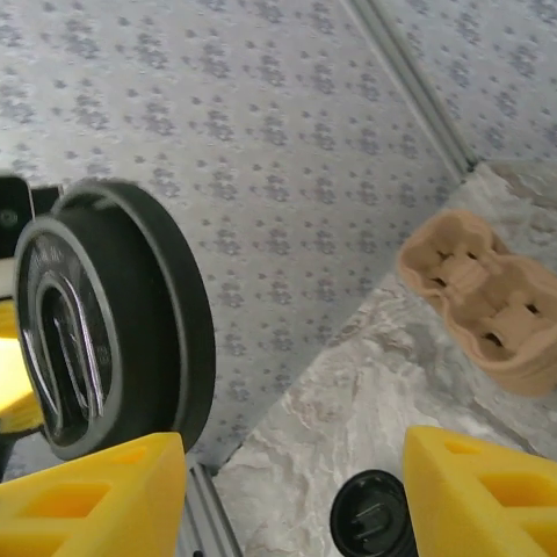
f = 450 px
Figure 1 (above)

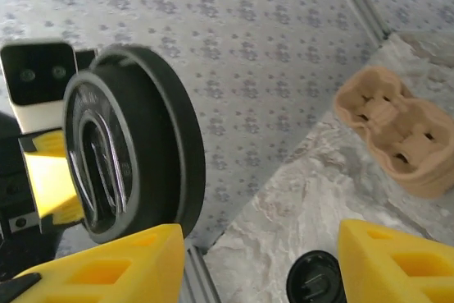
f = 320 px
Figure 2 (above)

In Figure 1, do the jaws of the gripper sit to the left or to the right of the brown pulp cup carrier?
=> Left.
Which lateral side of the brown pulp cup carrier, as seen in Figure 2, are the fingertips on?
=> Left.
